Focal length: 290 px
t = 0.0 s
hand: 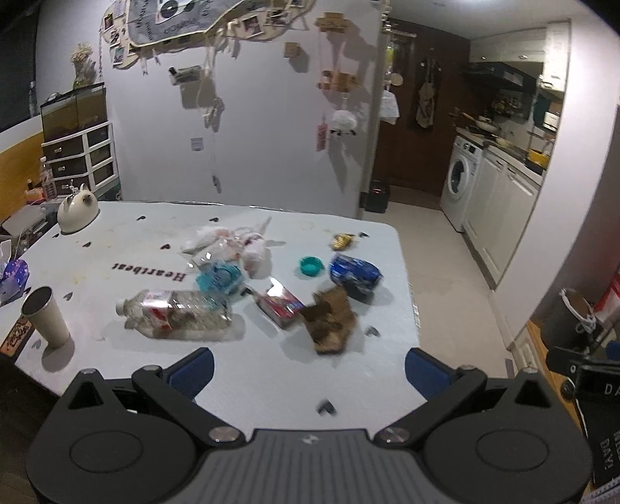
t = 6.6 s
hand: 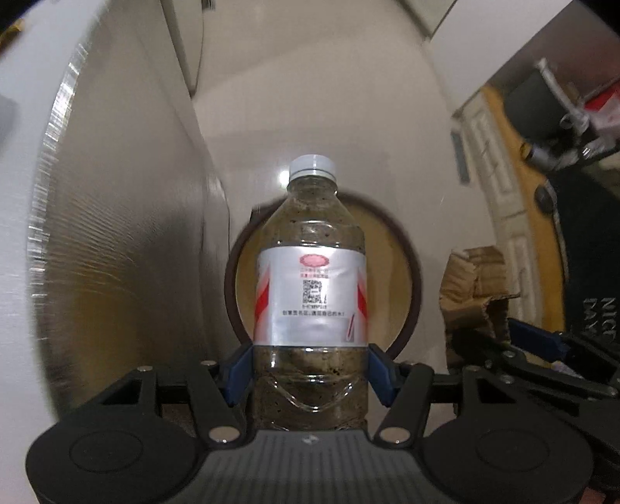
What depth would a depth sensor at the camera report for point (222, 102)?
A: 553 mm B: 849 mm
B
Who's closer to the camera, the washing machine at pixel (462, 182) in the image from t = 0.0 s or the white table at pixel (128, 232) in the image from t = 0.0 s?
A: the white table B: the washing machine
A
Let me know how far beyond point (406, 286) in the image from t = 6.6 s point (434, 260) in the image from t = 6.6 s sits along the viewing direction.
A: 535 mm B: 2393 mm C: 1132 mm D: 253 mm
A
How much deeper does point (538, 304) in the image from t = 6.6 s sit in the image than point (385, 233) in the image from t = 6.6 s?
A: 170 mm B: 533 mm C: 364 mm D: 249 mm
C
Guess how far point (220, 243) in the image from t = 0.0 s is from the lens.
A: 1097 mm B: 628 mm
B
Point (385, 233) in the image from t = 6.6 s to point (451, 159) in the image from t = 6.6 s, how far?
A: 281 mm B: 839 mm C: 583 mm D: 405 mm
B
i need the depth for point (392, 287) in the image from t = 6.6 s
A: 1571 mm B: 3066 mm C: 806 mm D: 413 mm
D
